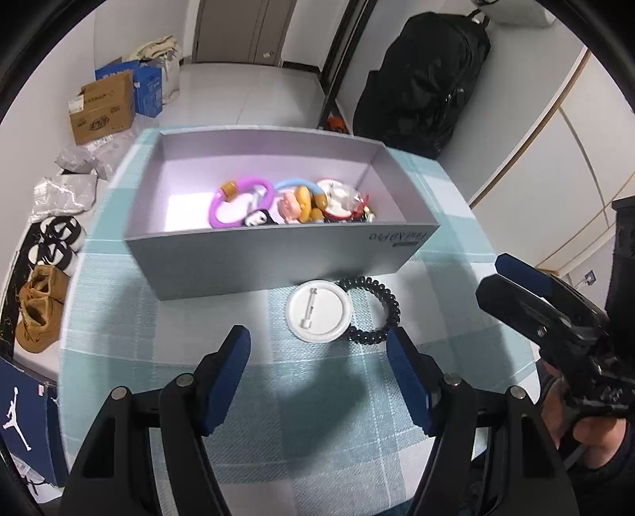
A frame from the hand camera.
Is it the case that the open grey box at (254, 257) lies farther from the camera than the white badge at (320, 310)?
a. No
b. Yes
a. No
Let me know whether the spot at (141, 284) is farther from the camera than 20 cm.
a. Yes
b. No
b. No
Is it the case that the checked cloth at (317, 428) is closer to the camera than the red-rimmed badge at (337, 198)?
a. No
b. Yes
b. Yes
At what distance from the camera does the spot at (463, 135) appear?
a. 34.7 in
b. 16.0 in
b. 16.0 in
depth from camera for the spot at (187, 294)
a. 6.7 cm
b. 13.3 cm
b. 13.3 cm
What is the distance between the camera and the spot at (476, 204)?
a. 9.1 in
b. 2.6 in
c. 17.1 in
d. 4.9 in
c. 17.1 in
